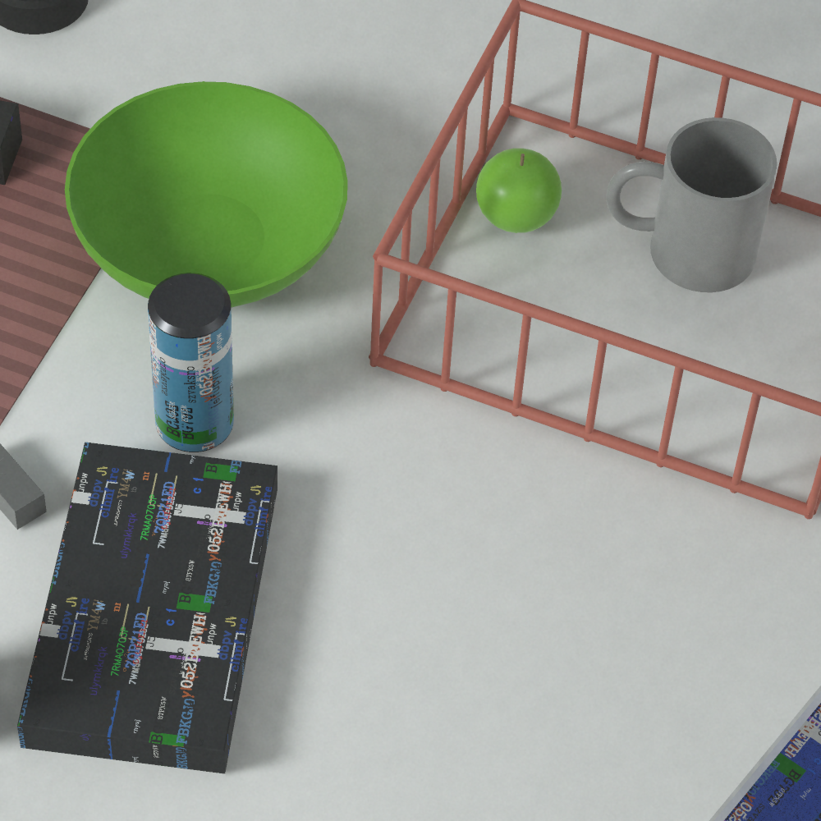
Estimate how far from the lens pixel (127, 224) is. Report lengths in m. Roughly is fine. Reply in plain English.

By my estimate, pixel (127, 224) is 1.9 m from the camera.

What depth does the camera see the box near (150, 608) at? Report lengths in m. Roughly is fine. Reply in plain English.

The scene depth at the box near (150, 608) is 1.7 m.

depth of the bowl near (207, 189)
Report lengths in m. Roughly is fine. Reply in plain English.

The z-distance from the camera to the bowl near (207, 189) is 2.0 m.

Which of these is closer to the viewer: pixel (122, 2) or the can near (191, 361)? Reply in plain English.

Looking at pixel (122, 2) and the can near (191, 361), what sits nearer the lens is the can near (191, 361).

